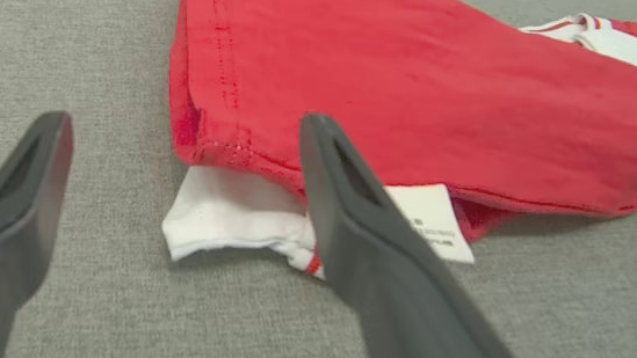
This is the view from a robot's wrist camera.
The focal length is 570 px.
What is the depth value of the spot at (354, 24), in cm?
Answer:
24.3 cm
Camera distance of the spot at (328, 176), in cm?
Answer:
9.1 cm
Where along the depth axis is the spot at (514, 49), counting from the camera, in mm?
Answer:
263 mm
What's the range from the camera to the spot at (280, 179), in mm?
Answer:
175 mm
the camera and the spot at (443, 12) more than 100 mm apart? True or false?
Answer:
true
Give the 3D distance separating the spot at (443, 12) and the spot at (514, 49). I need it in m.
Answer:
0.033 m
